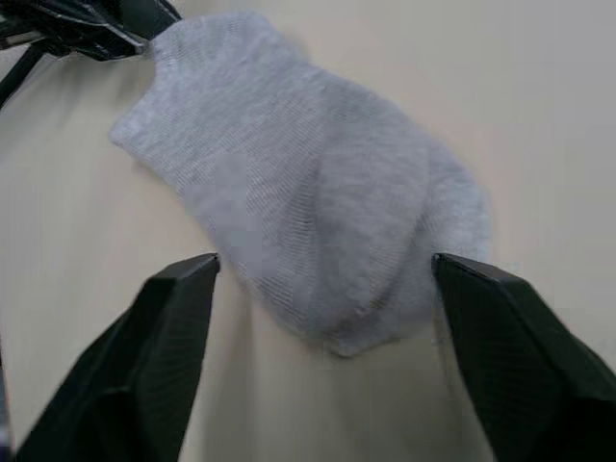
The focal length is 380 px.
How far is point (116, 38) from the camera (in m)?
0.182
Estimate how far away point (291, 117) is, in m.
0.145
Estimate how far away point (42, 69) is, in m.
0.327
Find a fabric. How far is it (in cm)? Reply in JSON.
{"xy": [330, 201], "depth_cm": 10.8}
